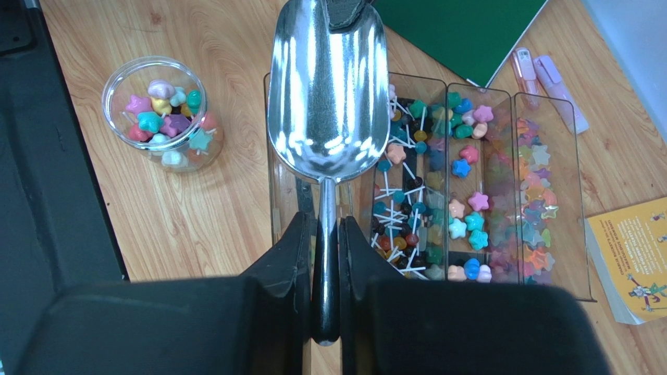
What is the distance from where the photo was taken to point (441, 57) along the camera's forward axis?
446 mm

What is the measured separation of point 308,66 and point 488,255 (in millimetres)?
340

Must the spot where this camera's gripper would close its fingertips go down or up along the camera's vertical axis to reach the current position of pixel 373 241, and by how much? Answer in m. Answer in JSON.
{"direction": "down", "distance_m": 0.044}

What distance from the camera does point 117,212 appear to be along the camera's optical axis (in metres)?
0.356

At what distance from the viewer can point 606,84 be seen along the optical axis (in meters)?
0.483

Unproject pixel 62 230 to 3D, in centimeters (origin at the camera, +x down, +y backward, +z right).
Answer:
(4.5, -34.1, -27.3)

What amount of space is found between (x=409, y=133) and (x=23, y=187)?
424mm

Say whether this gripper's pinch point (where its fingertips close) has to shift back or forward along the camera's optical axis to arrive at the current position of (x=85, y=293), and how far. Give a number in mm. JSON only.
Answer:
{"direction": "back", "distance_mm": 115}

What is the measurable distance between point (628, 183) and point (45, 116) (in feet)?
2.379

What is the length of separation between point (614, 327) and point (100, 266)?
59.1 centimetres

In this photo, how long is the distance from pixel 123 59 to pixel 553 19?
0.591 m

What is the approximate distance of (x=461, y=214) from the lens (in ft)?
1.297

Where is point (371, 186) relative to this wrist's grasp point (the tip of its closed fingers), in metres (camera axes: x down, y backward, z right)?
(-0.017, -0.240, 0.049)

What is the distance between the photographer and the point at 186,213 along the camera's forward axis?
365 millimetres

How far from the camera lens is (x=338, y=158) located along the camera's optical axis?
14.6 cm

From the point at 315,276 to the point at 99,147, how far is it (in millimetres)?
367

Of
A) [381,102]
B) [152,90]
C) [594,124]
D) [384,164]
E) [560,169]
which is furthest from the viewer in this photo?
[594,124]

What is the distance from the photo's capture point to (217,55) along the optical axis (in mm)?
408

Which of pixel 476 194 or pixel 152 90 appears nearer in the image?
pixel 152 90

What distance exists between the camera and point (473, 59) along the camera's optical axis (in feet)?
1.464

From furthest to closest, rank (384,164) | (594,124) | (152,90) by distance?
(594,124) > (384,164) > (152,90)

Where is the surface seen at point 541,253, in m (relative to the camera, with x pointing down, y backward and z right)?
(0.080, -0.397, 0.253)

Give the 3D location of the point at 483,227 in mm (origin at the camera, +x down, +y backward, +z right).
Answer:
(50, -404, 186)

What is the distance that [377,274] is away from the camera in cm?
8.4

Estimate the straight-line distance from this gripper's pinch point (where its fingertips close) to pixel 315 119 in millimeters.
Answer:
48

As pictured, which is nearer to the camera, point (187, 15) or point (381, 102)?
point (381, 102)
